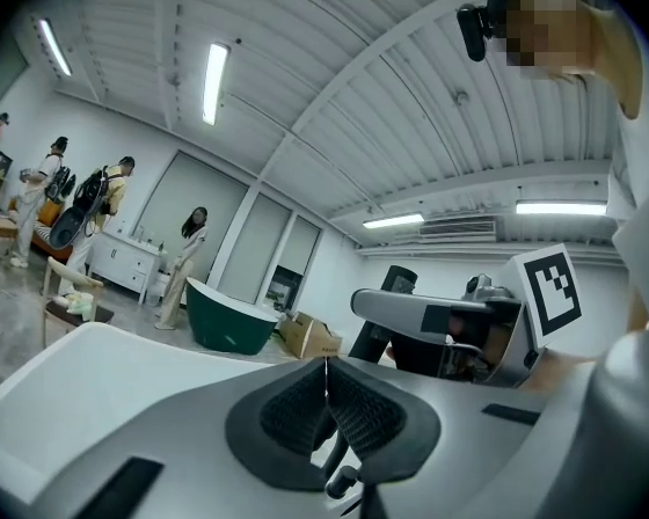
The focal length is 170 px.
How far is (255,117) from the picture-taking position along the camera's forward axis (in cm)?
197.3

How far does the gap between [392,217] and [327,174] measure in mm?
1282

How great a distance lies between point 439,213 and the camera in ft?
8.488

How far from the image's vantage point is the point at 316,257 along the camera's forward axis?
4.083m

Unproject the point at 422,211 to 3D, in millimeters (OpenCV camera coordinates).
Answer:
(1684, -848, 2761)

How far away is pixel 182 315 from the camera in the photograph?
2.251 m

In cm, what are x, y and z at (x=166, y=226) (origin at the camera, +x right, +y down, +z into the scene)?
(-274.5, -61.7, 243.1)

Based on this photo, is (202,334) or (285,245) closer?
(202,334)

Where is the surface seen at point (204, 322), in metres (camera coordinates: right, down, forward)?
(-1.335, 0.686, 1.648)

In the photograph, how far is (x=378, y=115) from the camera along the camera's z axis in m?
1.541

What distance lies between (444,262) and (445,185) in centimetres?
176.8

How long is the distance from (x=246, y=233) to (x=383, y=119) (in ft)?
9.633

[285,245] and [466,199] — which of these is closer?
[466,199]

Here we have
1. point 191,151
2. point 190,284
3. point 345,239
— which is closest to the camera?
point 190,284

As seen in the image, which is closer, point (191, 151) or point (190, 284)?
point (190, 284)

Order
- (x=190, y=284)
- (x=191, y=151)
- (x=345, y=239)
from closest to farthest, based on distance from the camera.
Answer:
1. (x=190, y=284)
2. (x=191, y=151)
3. (x=345, y=239)

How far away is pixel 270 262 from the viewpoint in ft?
11.618

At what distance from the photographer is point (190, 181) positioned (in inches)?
104.17

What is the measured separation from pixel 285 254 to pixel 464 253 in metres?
3.649

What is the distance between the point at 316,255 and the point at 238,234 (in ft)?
5.865

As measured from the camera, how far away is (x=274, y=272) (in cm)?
374.4

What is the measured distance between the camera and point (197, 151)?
2.619 metres

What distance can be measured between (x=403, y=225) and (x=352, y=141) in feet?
6.580
